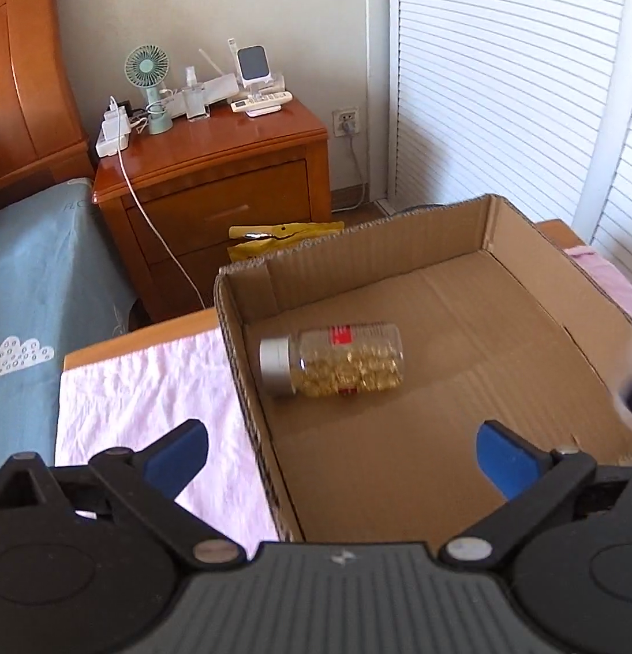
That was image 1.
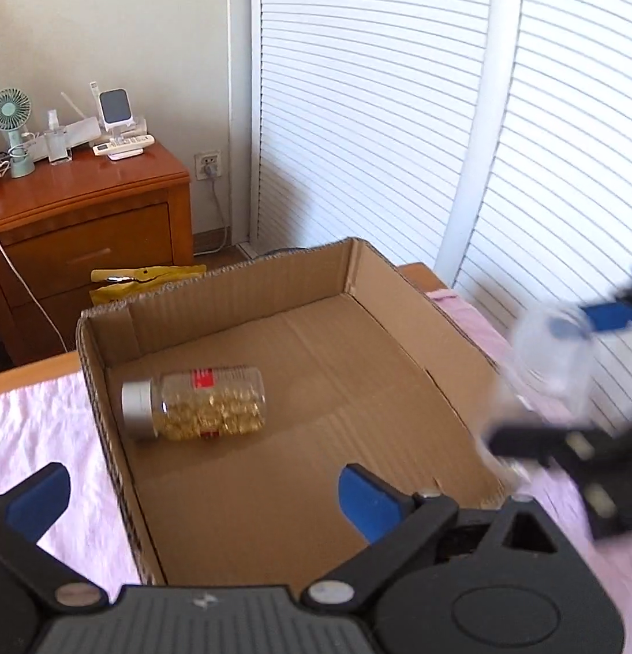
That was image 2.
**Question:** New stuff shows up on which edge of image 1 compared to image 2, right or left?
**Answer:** Left.

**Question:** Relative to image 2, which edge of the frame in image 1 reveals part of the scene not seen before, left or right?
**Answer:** Left.

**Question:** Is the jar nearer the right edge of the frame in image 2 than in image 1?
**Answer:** No.

